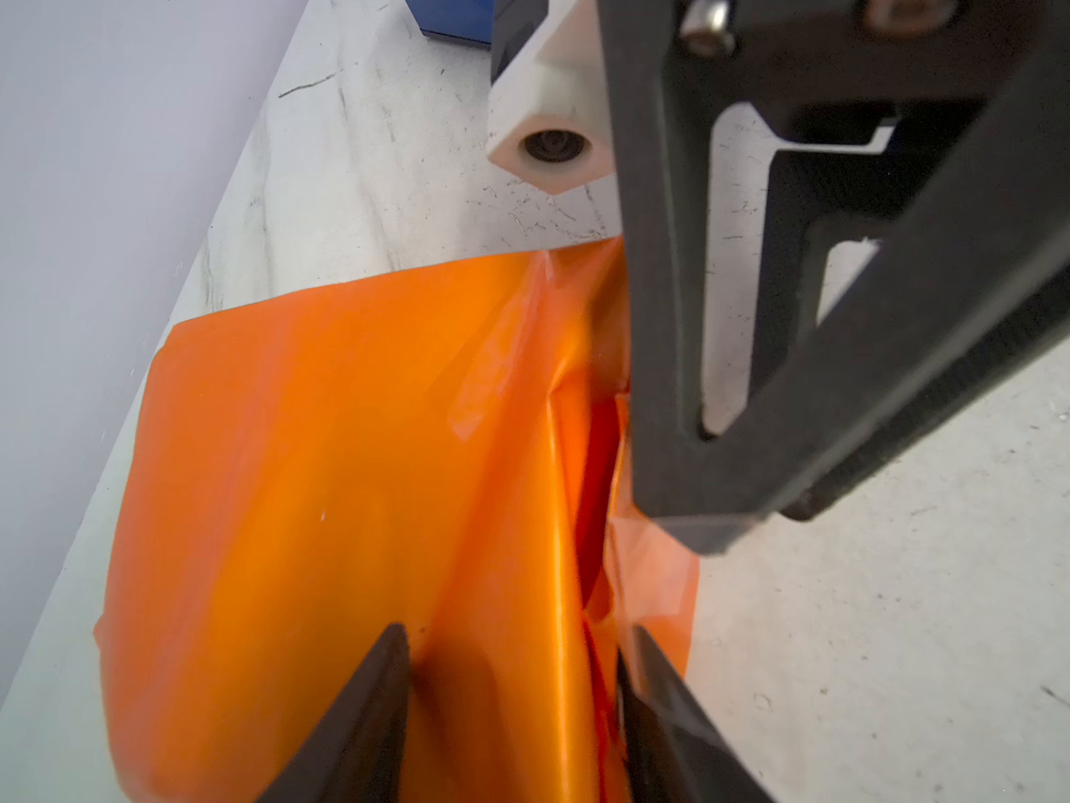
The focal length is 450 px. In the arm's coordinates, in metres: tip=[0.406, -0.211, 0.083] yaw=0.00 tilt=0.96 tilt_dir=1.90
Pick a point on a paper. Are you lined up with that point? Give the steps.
Paper: at (340, 452)
Going straight down, the gripper lands at: (518, 652)
Gap right in the picture ≈ -0.045 m
Gap up in the picture ≈ 0.043 m
Picture right, in the arm's axes = (cos(yaw), sin(yaw)) = (cos(0.00), sin(0.00)) = (1.000, 0.000)
Picture up, in the arm's axes = (-sin(yaw), cos(yaw)) = (0.000, 1.000)
Move = gap right × picture right + gap up × picture up = -0.045 × (1.000, 0.000) + 0.043 × (0.000, 1.000) = (-0.045, 0.043) m
Goal = tip + move = (0.406, -0.211) + (-0.045, 0.043) = (0.361, -0.168) m
Length of the move = √((-0.045)² + 0.043²) = 0.062 m
Lined up (within 0.02 m)? 0.062 ≥ 0.02, so no
